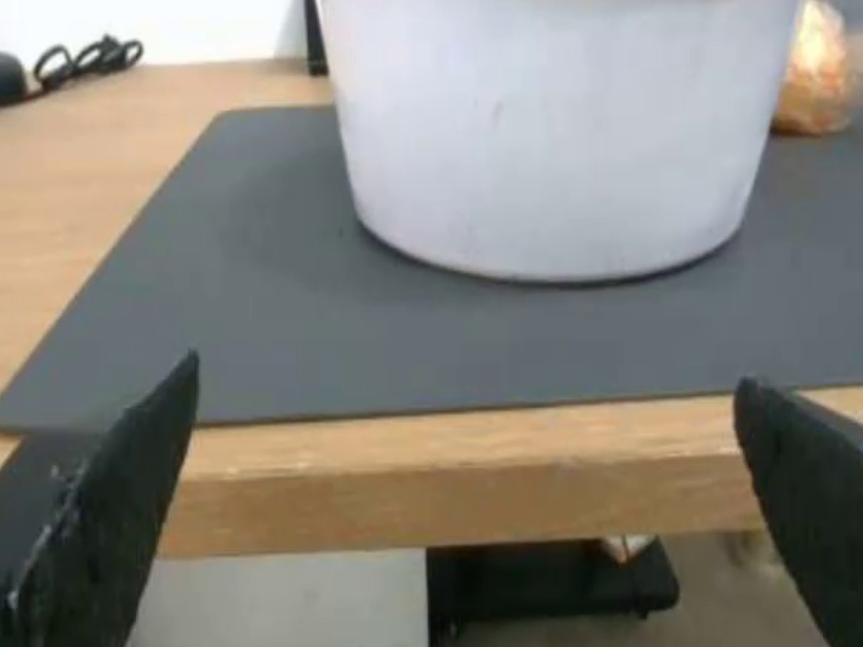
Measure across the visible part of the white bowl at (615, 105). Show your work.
Actual span ~ 17.5 cm
Opposite edges: (336, 108), (774, 104)
Apparent span = sqrt((774 - 336)**2 + (108 - 104)**2) = 438 px
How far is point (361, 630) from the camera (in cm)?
116.7
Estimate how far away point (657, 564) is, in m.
1.29
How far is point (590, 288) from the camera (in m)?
0.27
